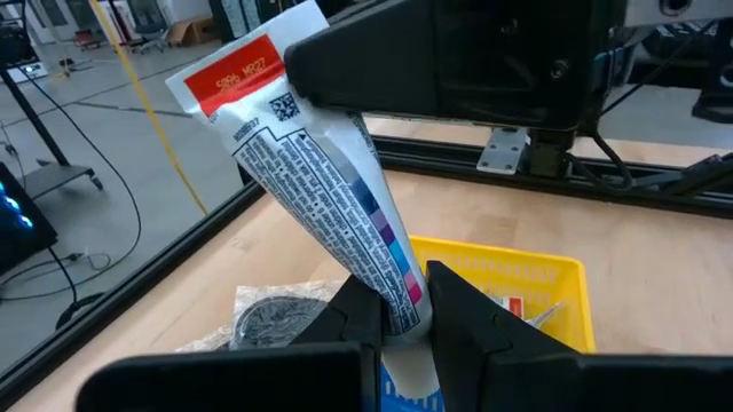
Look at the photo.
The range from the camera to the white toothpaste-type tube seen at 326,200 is 7.9 cm.
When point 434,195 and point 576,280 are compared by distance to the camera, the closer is point 576,280.
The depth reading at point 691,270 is 34.4 cm.
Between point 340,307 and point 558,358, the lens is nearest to point 558,358.
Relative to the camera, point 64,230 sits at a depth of 208.4 cm.
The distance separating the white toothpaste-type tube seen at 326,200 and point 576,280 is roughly 27.1 cm.
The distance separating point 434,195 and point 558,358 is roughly 45.5 cm.
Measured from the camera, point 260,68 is 7.7 cm away.
